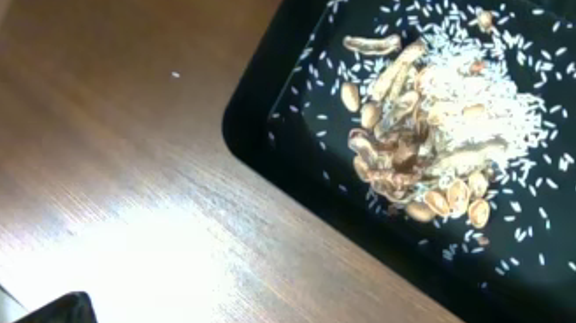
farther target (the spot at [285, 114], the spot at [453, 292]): The spot at [285, 114].
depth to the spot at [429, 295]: 0.341m.
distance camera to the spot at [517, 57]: 0.329m.
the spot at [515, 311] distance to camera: 0.337m.
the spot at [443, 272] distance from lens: 0.355m.
